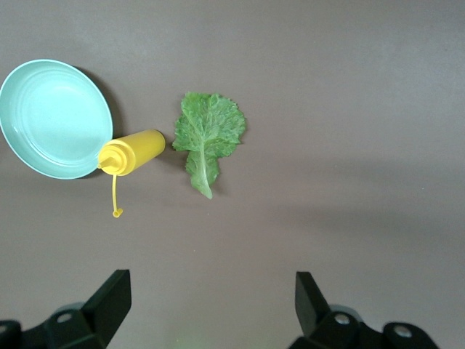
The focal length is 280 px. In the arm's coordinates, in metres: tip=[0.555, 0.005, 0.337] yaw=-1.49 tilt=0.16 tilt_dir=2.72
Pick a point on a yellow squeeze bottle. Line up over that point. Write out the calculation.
Yellow squeeze bottle: at (134, 151)
Where the gripper would land: (240, 161)
Error right in the picture ≈ -0.132 m
Error up in the picture ≈ 0.040 m
Picture right, in the arm's axes = (cos(yaw), sin(yaw)) = (cos(-1.49), sin(-1.49)) = (0.081, -0.997)
Picture up, in the arm's axes = (-sin(yaw), cos(yaw)) = (0.997, 0.081)
Move = error right × picture right + error up × picture up = -0.132 × (0.081, -0.997) + 0.040 × (0.997, 0.081) = (0.029, 0.135) m
Goal = tip + move = (0.555, 0.005) + (0.029, 0.135) = (0.584, 0.140) m
Distance to move = √(0.029² + 0.135²) = 0.138 m
Lined up to begin with (within 0.02 m)? 0.138 ≥ 0.02, so no
